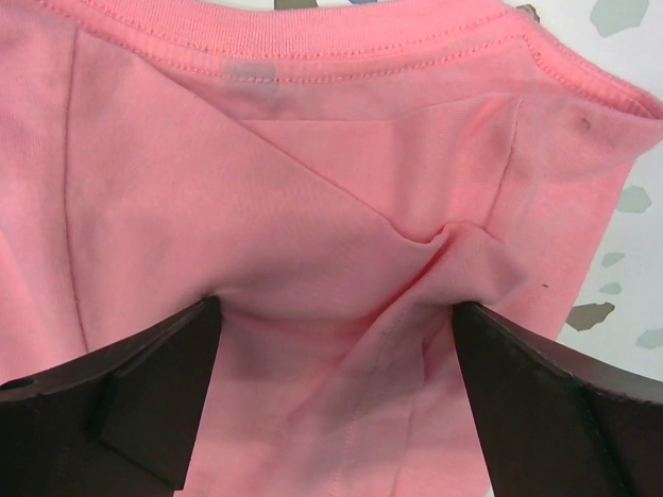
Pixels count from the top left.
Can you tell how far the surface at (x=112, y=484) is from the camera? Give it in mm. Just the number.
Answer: 79
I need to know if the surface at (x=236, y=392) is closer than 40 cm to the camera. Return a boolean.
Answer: True
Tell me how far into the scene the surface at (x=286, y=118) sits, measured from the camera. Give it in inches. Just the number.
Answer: 5.5
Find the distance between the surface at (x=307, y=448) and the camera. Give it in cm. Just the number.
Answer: 15.7
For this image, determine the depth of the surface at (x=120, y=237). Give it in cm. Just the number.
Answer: 14.3
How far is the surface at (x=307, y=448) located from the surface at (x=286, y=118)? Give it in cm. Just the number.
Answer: 12.1
